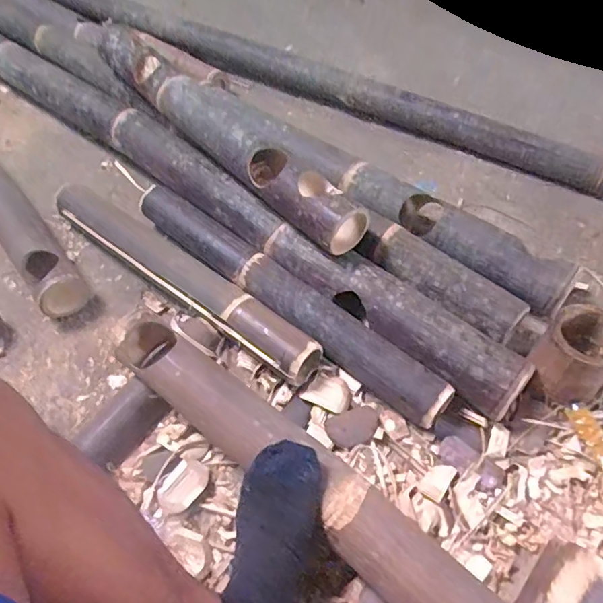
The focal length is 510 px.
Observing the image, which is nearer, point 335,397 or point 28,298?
point 335,397

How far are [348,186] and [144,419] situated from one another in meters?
0.464

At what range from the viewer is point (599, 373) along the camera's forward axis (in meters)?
0.595

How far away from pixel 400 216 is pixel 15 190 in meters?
0.701

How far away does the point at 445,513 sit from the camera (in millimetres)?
590

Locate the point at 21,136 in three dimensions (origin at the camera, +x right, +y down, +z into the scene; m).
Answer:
(-0.594, -0.349, 1.090)

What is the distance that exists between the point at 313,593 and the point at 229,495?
0.493ft

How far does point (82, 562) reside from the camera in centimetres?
36.8

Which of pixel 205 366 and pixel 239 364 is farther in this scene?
pixel 239 364

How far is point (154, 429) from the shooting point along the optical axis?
67.9 centimetres

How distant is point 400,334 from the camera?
661 millimetres

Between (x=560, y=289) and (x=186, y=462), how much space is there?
53.1cm

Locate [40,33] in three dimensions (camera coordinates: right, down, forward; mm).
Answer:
(-554, -568, 1089)

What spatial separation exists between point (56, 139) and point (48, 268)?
0.404 m

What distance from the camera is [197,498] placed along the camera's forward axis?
615 millimetres

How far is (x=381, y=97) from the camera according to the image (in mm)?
974

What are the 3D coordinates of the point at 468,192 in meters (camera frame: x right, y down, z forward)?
(0.290, -0.190, 0.895)

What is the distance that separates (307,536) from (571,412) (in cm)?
35.3

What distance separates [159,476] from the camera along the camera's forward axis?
2.081ft

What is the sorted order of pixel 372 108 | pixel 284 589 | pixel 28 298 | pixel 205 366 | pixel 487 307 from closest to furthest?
1. pixel 284 589
2. pixel 205 366
3. pixel 487 307
4. pixel 28 298
5. pixel 372 108

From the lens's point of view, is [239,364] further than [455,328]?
Yes

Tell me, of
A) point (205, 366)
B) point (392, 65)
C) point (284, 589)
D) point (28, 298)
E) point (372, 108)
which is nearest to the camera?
point (284, 589)

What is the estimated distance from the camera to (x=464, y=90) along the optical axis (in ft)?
3.513
